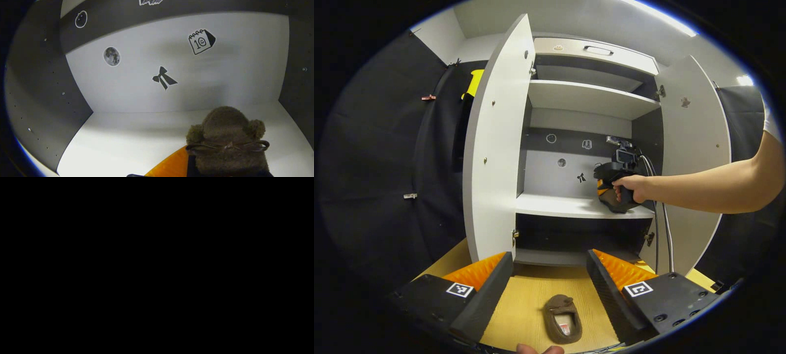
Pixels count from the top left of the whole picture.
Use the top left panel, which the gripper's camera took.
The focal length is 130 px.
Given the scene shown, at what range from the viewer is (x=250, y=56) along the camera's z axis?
17.2 centimetres

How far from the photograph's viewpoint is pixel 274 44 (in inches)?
5.56

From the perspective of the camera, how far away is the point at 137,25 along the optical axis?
19.9 centimetres

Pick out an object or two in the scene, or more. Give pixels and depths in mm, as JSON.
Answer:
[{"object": "white shelf", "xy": [118, 143], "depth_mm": 235}]

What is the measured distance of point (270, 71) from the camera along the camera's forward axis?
16.9cm

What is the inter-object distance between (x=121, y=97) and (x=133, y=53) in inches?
4.98

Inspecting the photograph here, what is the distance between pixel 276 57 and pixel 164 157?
0.917 ft

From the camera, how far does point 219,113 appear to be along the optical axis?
0.450ft

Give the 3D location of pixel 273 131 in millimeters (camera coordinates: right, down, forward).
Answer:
(185, 87, 138)

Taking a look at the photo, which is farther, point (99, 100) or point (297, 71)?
point (99, 100)

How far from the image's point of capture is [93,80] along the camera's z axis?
0.29m

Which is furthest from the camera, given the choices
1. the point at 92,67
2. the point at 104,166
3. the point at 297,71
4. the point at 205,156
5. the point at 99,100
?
the point at 99,100

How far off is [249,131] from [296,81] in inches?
6.27

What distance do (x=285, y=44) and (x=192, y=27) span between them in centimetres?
17.5

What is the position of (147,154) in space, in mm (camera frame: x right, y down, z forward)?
(-24, 125, 195)

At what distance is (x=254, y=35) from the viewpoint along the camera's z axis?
149 millimetres

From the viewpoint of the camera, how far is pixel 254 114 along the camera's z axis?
191mm

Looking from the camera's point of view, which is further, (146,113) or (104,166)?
(146,113)
